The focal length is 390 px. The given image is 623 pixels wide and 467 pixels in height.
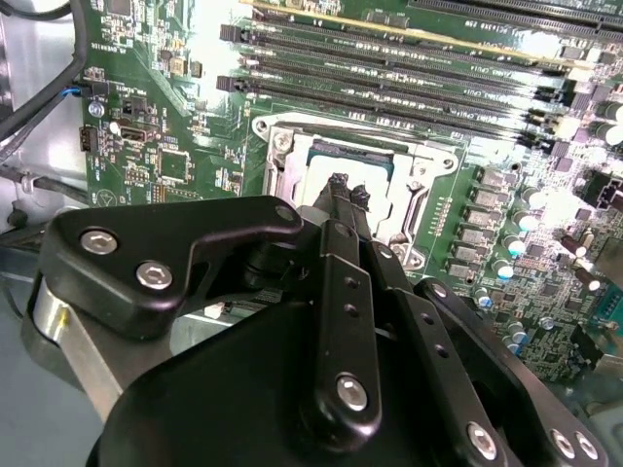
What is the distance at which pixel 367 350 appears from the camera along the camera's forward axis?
72mm

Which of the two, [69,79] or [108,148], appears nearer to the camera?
[69,79]

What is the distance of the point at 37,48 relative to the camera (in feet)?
0.671

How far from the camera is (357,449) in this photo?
6.1 cm

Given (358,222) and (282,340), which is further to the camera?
(358,222)

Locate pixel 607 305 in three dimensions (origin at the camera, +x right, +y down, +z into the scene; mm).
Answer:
(160, 40, 205)

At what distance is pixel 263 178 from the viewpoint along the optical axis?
0.660 feet

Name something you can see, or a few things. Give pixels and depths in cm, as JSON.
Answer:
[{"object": "cpu cover", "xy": [384, 165], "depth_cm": 18.9}]

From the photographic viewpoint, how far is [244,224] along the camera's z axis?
0.323 feet

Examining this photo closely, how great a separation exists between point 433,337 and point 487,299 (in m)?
0.142

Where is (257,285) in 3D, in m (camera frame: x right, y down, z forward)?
(-0.015, 0.015, 0.108)

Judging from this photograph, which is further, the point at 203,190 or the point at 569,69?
the point at 203,190

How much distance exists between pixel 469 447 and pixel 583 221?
7.03 inches

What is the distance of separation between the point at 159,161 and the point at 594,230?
22.9 centimetres

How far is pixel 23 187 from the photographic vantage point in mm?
235

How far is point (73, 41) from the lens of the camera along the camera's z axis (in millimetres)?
200

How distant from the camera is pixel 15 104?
0.219 metres

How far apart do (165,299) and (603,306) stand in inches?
9.21
